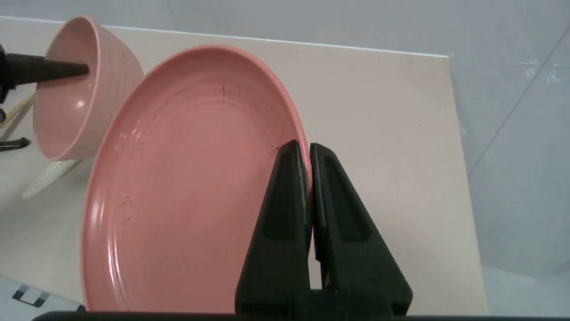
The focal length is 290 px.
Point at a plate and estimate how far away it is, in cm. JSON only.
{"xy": [186, 196], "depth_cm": 17.9}
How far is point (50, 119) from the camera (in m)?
0.34
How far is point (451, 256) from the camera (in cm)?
34.3
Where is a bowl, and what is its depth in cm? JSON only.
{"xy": [77, 80], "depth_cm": 34.5}
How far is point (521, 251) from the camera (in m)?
0.98
